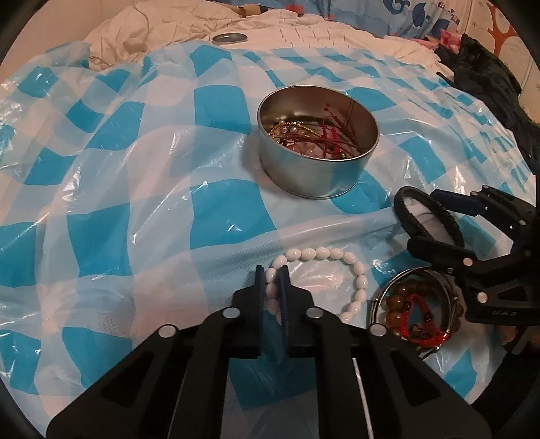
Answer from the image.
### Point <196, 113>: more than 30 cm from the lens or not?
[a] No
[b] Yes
a

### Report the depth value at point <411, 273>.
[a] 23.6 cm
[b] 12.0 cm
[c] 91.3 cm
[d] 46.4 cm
b

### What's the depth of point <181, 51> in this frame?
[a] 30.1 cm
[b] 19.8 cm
b

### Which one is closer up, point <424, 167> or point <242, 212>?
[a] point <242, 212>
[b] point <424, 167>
a

